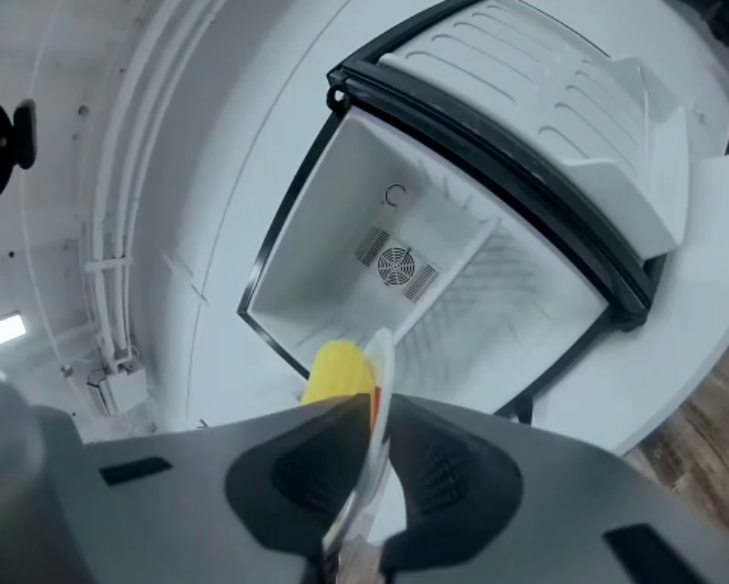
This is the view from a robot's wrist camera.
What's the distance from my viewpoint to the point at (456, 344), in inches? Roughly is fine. Close to 19in.
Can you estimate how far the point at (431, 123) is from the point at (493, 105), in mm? approx 77mm
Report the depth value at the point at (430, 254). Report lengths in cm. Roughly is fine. Close to 45cm.
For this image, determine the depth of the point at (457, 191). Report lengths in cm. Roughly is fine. Depth: 28cm.
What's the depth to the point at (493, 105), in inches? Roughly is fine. About 7in from the camera.
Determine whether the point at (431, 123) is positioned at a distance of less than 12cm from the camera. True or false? false
